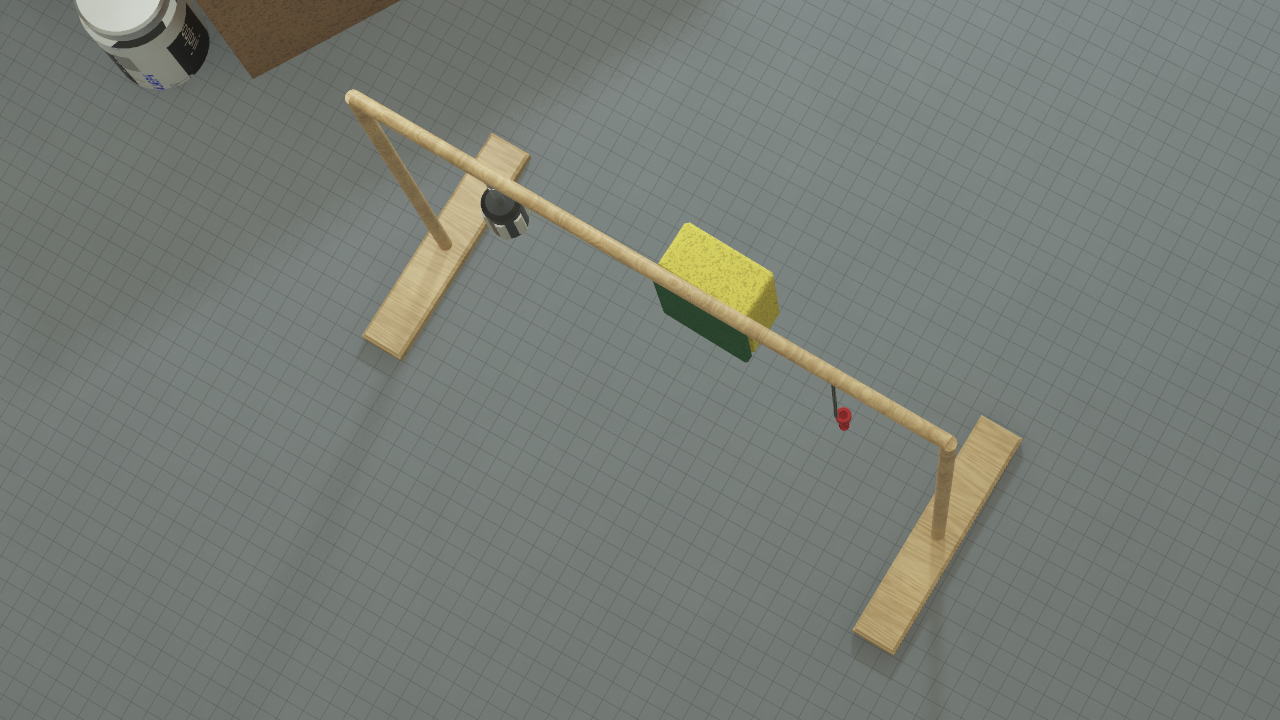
- Give an estimate of the distance between the screwdriver near (504, 214) and pixel (661, 316). (in m)
- 0.27 m.
- In this picture, how far from the camera is the sponge near (720, 283)? (in m)
- 1.45 m.
- Tell me how far into the scene pixel (757, 287) sits, measured from the camera. (in m)
- 1.45 m.
- How far does the camera sit from pixel (661, 316)? (in m)
- 1.78 m.
- If you measured from the camera, would pixel (205, 416) or the screwdriver near (504, 214) be closer?
- The screwdriver near (504, 214).
